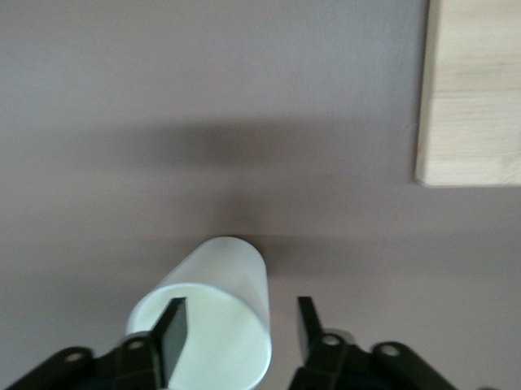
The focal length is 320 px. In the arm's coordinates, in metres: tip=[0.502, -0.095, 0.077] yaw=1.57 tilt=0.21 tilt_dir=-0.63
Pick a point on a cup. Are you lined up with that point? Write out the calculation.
Cup: pixel (221, 279)
Going straight down, the gripper lands at: (245, 297)
Gap right in the picture ≈ -0.012 m
Gap up in the picture ≈ 0.012 m
Picture right, in the arm's axes = (cos(yaw), sin(yaw)) = (cos(1.57), sin(1.57)) = (0.001, 1.000)
Picture up, in the arm's axes = (-sin(yaw), cos(yaw)) = (-1.000, 0.001)
Move = gap right · picture right + gap up · picture up = -0.012 · (0.001, 1.000) + 0.012 · (-1.000, 0.001) = (-0.012, -0.012) m
New position = tip + move = (0.502, -0.095) + (-0.012, -0.012) = (0.490, -0.107) m
Length of the move = √((-0.012)² + (-0.012)²) = 0.017 m
Lined up (within 0.02 m)? 0.017 < 0.02, so yes
